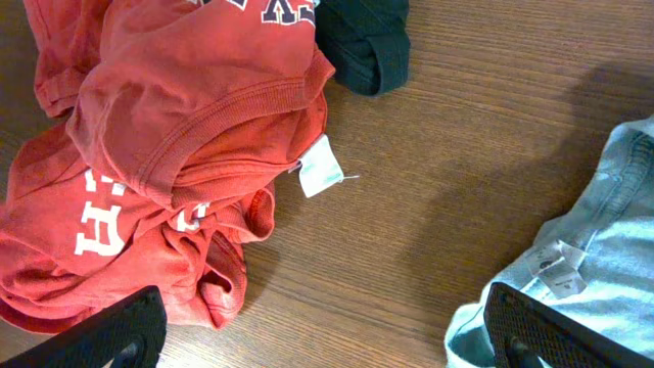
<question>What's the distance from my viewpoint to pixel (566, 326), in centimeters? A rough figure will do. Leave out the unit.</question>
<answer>7</answer>
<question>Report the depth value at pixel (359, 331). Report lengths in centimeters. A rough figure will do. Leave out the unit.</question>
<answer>23</answer>
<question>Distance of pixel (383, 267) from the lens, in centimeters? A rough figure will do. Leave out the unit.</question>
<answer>23</answer>
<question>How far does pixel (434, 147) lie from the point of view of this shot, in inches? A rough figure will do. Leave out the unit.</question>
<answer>9</answer>
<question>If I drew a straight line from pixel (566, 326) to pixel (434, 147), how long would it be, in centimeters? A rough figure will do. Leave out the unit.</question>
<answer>18</answer>
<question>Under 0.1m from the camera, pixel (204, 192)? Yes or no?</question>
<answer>No.</answer>
